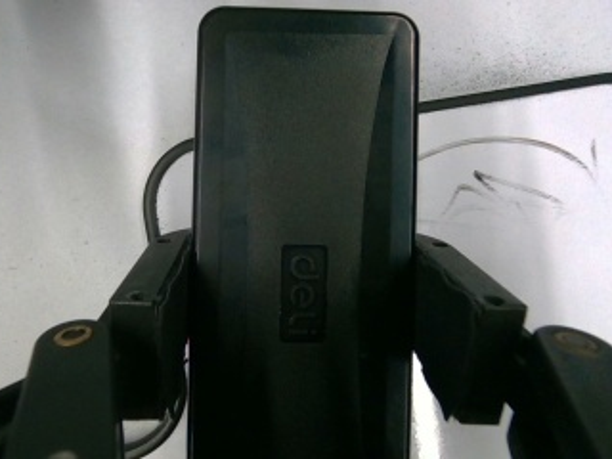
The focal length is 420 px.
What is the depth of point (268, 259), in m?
0.08
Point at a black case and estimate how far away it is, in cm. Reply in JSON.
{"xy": [301, 314], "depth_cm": 7.7}
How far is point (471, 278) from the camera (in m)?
0.07
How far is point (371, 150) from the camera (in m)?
0.08
